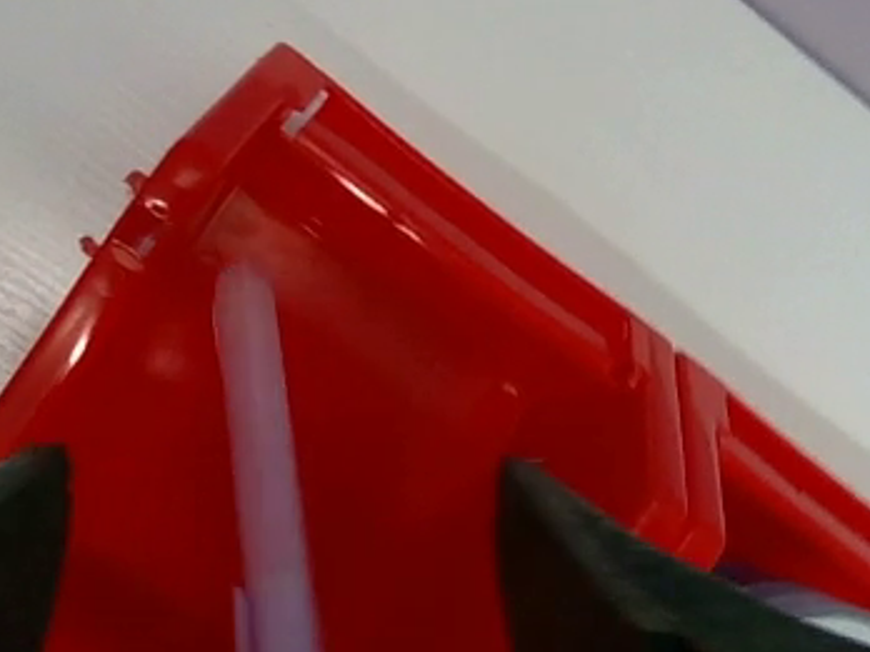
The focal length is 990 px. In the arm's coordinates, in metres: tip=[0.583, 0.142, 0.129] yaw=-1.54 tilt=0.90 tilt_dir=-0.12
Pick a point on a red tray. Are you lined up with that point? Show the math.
Red tray: at (296, 256)
Spot straight below the gripper: (216, 434)
Gap right in the picture: about 0.018 m
Gap up in the picture: about 0.045 m
Picture right, in the arm's axes = (cos(yaw), sin(yaw)) = (cos(-1.54), sin(-1.54)) = (0.031, -1.000)
Picture up, in the arm's axes = (-sin(yaw), cos(yaw)) = (1.000, 0.031)
Move = gap right * picture right + gap up * picture up = 0.018 * (0.031, -1.000) + 0.045 * (1.000, 0.031) = (0.046, -0.017) m
Goal = tip + move = (0.583, 0.142) + (0.046, -0.017) = (0.629, 0.125) m
Distance to move = sqrt(0.046^2 + (-0.017)^2) = 0.049 m
Lined up (within 0.02 m)? 0.049 >= 0.02, so no
